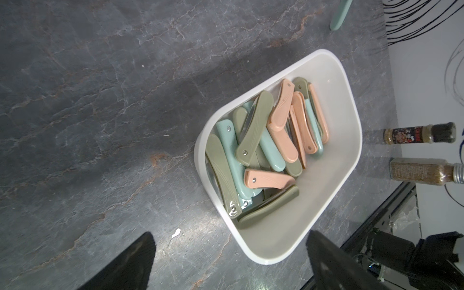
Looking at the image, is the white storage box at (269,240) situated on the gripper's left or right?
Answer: right
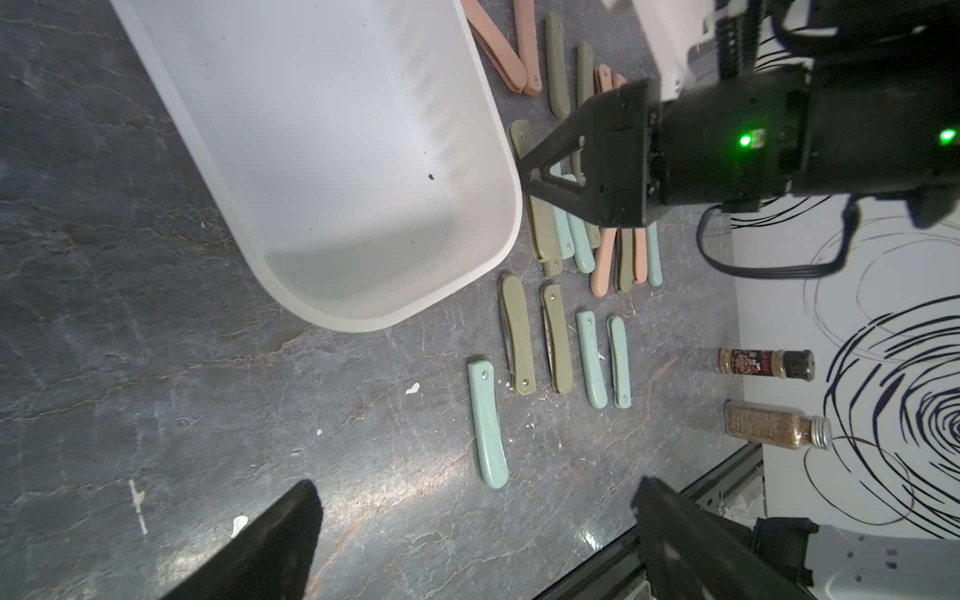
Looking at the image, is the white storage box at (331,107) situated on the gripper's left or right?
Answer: left
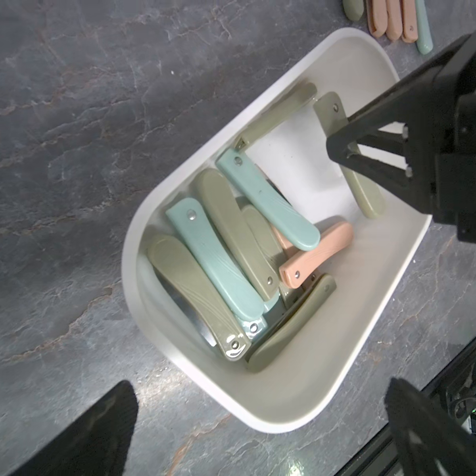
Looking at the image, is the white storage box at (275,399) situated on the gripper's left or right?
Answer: right
